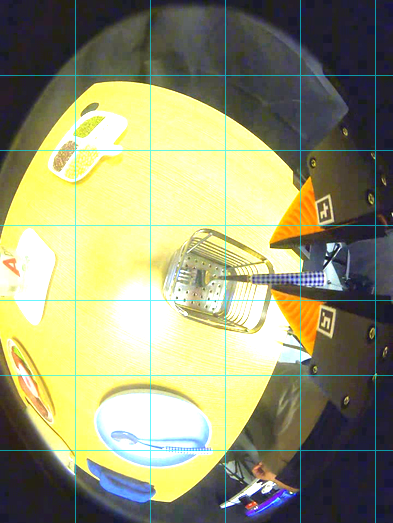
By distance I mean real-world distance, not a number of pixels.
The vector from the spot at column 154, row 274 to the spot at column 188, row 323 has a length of 87 mm.
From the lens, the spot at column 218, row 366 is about 246 mm away.
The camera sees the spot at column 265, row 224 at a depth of 302 mm.
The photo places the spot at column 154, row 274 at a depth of 235 mm.
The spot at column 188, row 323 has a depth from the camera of 243 mm.
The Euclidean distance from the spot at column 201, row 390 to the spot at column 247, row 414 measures 151 mm.
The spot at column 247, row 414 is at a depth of 248 mm.
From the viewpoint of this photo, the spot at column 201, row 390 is 233 mm away.
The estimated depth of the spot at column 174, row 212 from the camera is 252 mm.
